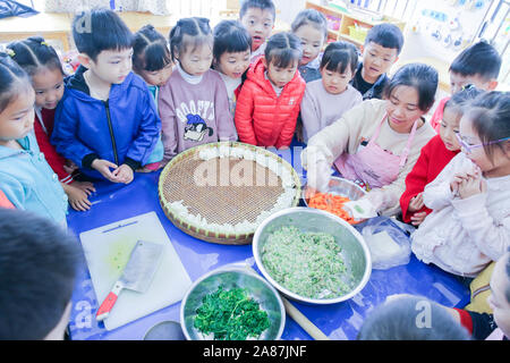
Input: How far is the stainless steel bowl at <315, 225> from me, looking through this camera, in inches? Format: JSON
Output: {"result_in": 44.3}
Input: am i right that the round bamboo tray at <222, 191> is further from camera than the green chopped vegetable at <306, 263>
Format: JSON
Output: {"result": true}
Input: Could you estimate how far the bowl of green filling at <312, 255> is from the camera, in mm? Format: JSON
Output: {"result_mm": 1041}
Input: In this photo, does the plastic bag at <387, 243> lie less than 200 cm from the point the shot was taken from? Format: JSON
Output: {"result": true}
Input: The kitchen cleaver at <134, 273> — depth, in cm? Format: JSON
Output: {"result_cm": 93.9}
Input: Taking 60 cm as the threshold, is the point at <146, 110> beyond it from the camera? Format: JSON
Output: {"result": true}
